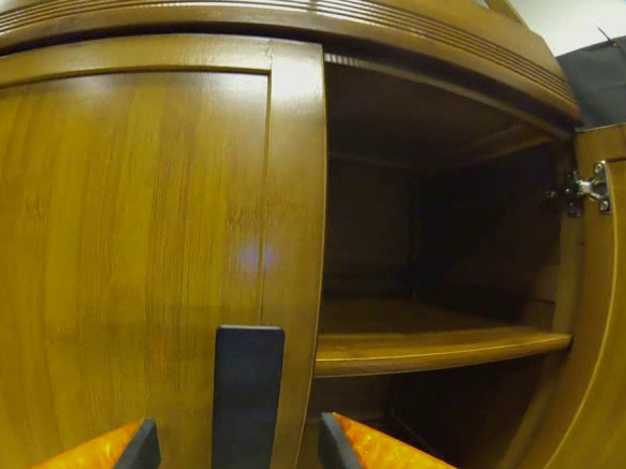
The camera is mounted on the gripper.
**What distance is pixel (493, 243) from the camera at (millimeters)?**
383 millimeters

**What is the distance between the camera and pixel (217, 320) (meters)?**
0.160 meters

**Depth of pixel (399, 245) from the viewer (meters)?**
0.547 meters

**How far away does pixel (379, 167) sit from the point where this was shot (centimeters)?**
52.9 centimeters

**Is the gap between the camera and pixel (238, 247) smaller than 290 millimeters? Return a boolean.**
true

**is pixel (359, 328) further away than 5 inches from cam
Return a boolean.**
true

